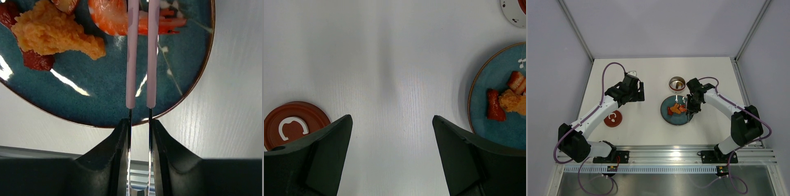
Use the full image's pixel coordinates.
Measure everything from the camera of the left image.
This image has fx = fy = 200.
[request] What's the range from the camera to the lumpy orange battered chunk at column 53, row 33?
[reply] ~151 millimeters.
[request] Estimate the distance that separates the lumpy orange battered chunk at column 53, row 33 and pixel column 88, row 78.
[reply] ~66 millimeters.
[request] closer to camera: pixel column 154, row 120 or pixel column 216, row 120?
[reply] Pixel column 154, row 120.
[request] Give me the range from the camera to pixel column 215, row 67.
[reply] ~179 millimeters.
[request] How far is pixel column 76, row 121 from where the picture was taken?
[reply] ~231 millimeters.
